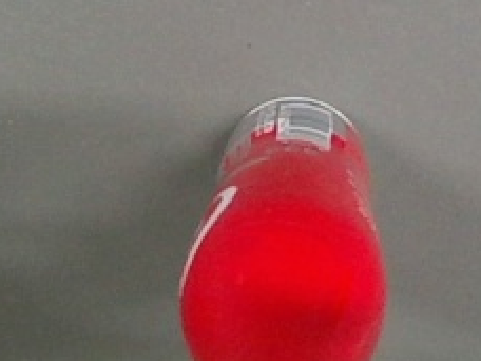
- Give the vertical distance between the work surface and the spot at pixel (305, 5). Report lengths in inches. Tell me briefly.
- Its height is 0.0 inches.
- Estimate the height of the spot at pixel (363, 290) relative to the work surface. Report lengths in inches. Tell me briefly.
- Its height is 5.1 inches.
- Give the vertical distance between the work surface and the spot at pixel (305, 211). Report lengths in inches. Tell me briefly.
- It's 4.6 inches up.
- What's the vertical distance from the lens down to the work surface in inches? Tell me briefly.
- The camera is at 11.4 inches.
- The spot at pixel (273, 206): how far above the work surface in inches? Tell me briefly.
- It's 4.5 inches up.
